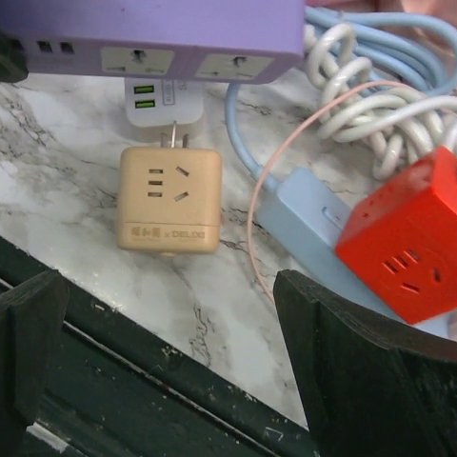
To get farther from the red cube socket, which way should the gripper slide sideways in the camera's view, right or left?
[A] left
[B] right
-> A
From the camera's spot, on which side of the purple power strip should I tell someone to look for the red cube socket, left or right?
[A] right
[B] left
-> A
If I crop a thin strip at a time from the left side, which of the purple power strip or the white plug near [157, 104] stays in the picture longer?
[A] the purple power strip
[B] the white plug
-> A
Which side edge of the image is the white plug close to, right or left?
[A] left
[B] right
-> A
